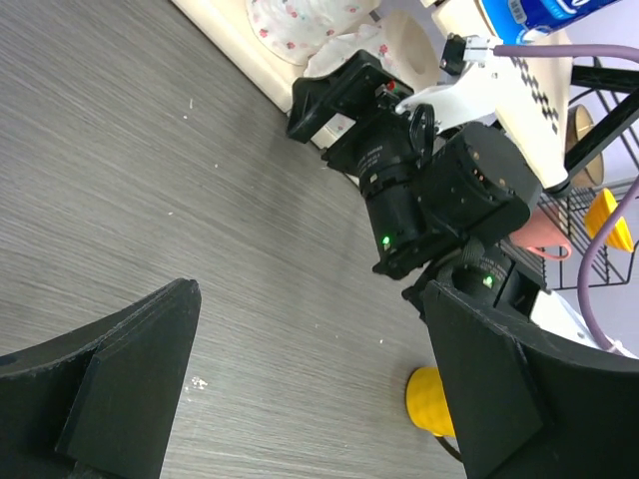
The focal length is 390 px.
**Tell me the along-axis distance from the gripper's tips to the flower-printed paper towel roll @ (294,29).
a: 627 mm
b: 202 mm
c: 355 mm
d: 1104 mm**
c

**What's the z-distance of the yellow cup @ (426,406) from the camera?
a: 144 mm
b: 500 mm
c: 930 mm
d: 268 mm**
b

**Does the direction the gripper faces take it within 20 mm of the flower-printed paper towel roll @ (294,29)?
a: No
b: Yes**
a

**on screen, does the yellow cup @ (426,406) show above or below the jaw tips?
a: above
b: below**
b

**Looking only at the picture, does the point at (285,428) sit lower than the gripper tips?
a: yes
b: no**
a

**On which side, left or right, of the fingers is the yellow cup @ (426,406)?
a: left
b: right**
b

